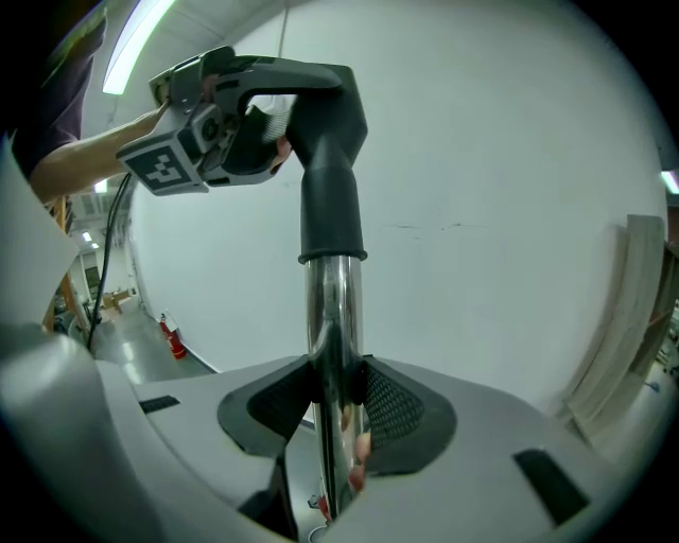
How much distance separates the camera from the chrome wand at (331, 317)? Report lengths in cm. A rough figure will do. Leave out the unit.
9
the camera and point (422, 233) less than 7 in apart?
no
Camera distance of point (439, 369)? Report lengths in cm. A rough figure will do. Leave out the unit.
36
